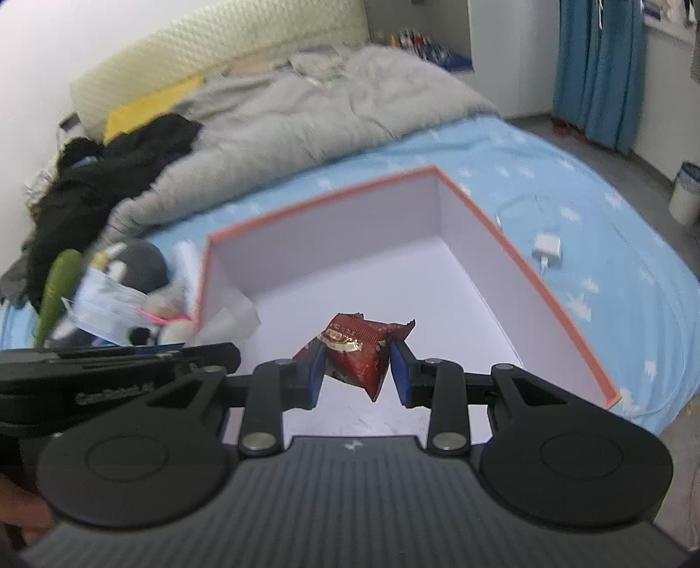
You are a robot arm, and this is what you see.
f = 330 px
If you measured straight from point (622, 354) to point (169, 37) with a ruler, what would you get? about 209.4 centimetres
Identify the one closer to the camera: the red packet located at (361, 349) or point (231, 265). the red packet located at (361, 349)
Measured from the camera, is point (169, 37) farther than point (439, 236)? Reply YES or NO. YES
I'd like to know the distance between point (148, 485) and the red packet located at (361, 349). about 9.9 centimetres
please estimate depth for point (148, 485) about 3.8 centimetres
